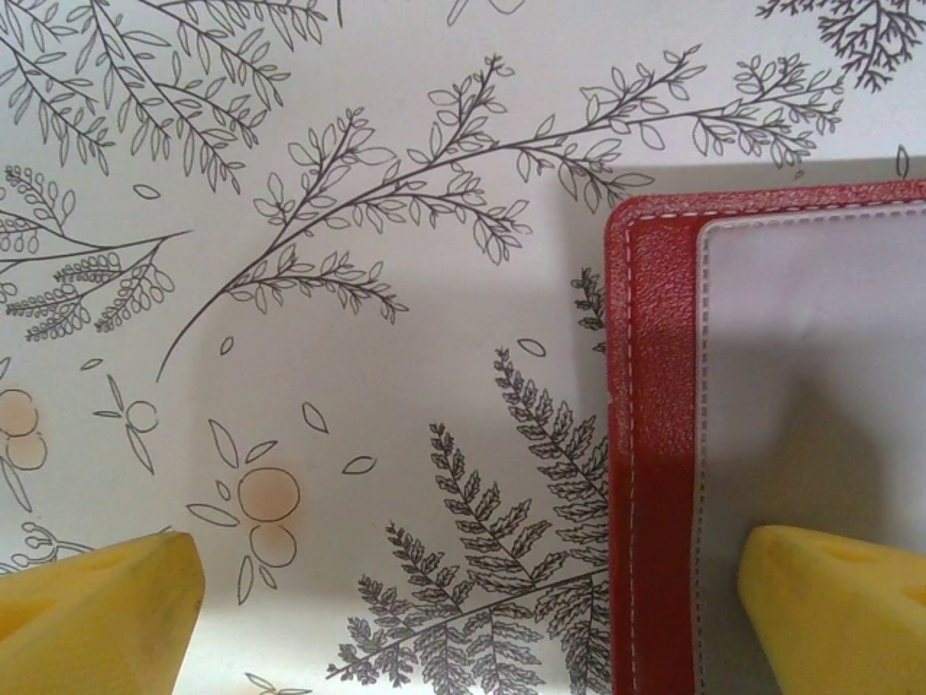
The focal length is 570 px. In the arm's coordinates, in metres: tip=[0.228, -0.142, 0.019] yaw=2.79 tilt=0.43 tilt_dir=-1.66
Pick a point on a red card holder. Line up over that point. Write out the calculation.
Red card holder: at (651, 239)
Going straight down, the gripper lands at: (484, 534)
Gap right in the picture ≈ 0.028 m
Gap up in the picture ≈ 0.051 m
Picture right, in the arm's axes = (cos(yaw), sin(yaw)) = (cos(2.79), sin(2.79)) = (-0.939, 0.344)
Picture up, in the arm's axes = (-sin(yaw), cos(yaw)) = (-0.344, -0.939)
Move = gap right × picture right + gap up × picture up = 0.028 × (-0.939, 0.344) + 0.051 × (-0.344, -0.939) = (-0.044, -0.038) m
Goal = tip + move = (0.228, -0.142) + (-0.044, -0.038) = (0.184, -0.180) m
Length of the move = √((-0.044)² + (-0.038)²) = 0.058 m
Already lined up (within 0.02 m)? 0.058 ≥ 0.02, so no
